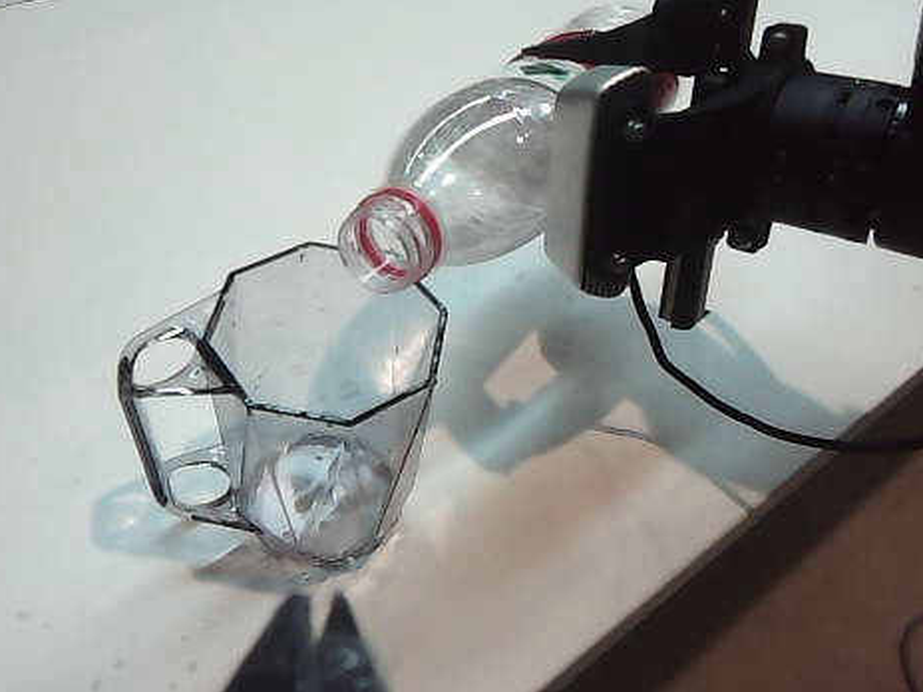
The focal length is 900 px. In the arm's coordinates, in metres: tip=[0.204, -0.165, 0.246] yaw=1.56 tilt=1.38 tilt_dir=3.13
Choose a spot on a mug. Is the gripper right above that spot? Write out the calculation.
Mug: at (315, 366)
Spot straight below the gripper: below the image
Gap right in the image ≈ -0.020 m
Gap up in the image ≈ 0.188 m
Image right, in the arm's axes = (cos(yaw), sin(yaw)) = (cos(1.56), sin(1.56)) = (0.011, 1.000)
Image up, in the arm's axes = (-sin(yaw), cos(yaw)) = (-1.000, 0.011)
Move = gap right × image right + gap up × image up = -0.020 × (0.011, 1.000) + 0.188 × (-1.000, 0.011) = (-0.188, -0.018) m
Target = tip + move = (0.204, -0.165) + (-0.188, -0.018) = (0.016, -0.183) m
Length of the move = √((-0.188)² + (-0.018)²) = 0.189 m
Lined up (within 0.02 m)? 0.189 ≥ 0.02, so no
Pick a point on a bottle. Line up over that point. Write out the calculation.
Bottle: at (460, 201)
Spot straight below the gripper: below the image
Gap right in the image ≈ 0.030 m
Gap up in the image ≈ 0.204 m
Image right, in the arm's axes = (cos(yaw), sin(yaw)) = (cos(1.56), sin(1.56)) = (0.011, 1.000)
Image up, in the arm's axes = (-sin(yaw), cos(yaw)) = (-1.000, 0.011)
Move = gap right × image right + gap up × image up = 0.030 × (0.011, 1.000) + 0.204 × (-1.000, 0.011) = (-0.204, 0.032) m
Target = tip + move = (0.204, -0.165) + (-0.204, 0.032) = (0.000, -0.133) m
Length of the move = √((-0.204)² + 0.032²) = 0.206 m
Already lined up (within 0.02 m)? 0.206 ≥ 0.02, so no
